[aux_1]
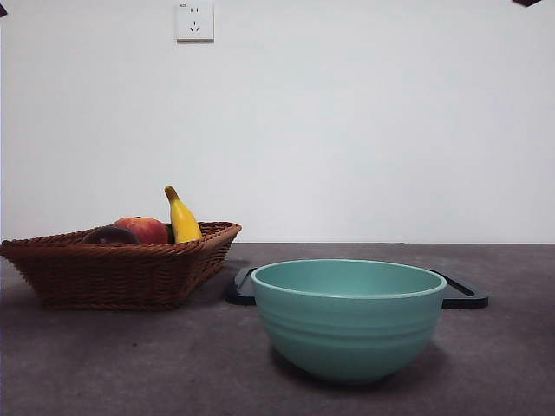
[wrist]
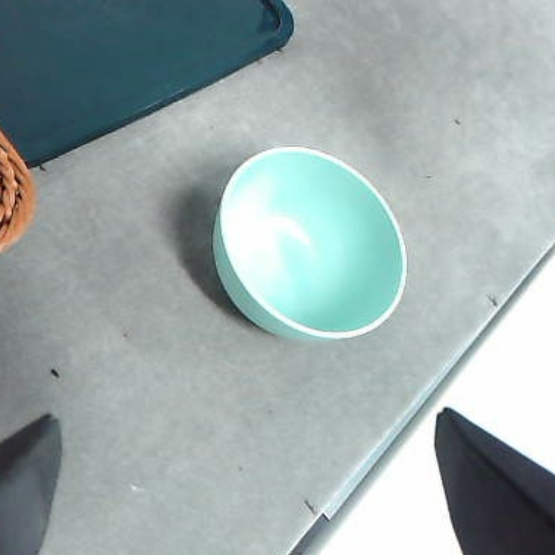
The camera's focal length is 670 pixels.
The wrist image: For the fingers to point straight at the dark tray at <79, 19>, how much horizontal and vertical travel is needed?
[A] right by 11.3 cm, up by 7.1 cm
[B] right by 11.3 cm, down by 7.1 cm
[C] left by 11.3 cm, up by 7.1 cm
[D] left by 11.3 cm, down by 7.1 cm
[C]
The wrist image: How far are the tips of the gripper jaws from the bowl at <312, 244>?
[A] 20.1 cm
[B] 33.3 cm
[B]
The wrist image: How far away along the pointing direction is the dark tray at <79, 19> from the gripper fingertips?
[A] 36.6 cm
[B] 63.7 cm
[A]
